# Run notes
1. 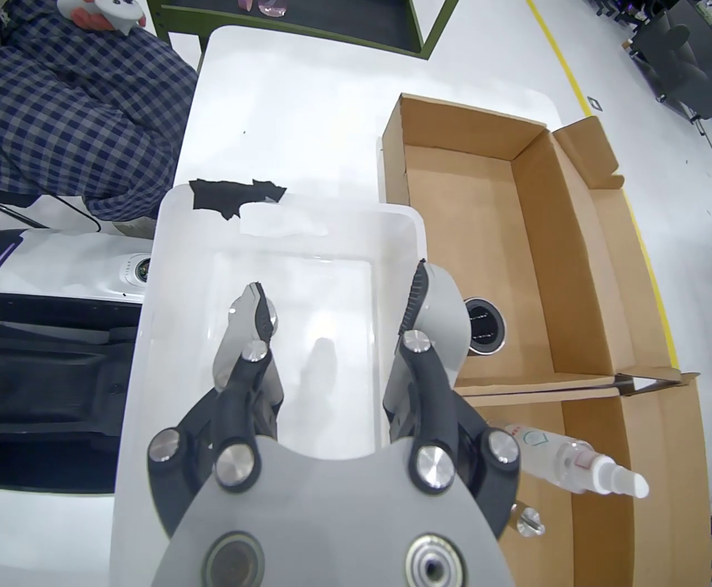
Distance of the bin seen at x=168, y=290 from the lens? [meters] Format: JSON {"answer_m": 0.183}
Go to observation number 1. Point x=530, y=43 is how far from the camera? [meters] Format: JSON {"answer_m": 1.794}
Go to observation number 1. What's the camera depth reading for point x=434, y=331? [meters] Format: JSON {"answer_m": 0.098}
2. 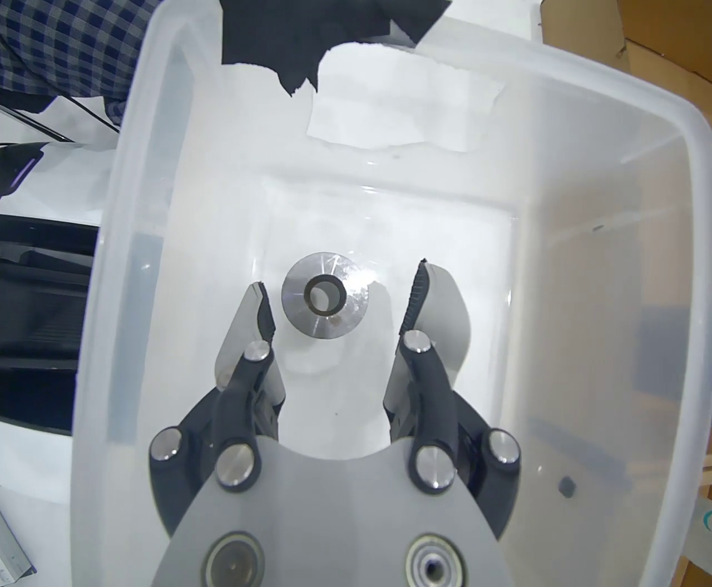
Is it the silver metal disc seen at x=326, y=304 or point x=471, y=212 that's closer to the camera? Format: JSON {"answer": "silver metal disc seen at x=326, y=304"}
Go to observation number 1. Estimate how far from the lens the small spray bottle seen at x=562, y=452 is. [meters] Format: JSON {"answer_m": 0.190}
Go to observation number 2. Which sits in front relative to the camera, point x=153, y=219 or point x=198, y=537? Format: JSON {"answer": "point x=198, y=537"}
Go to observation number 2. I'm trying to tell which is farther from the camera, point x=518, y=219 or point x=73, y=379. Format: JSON {"answer": "point x=73, y=379"}
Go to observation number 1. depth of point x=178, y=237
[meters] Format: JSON {"answer_m": 0.201}
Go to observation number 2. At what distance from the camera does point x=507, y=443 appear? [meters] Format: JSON {"answer_m": 0.067}
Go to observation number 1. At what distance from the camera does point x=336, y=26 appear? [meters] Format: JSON {"answer_m": 0.685}
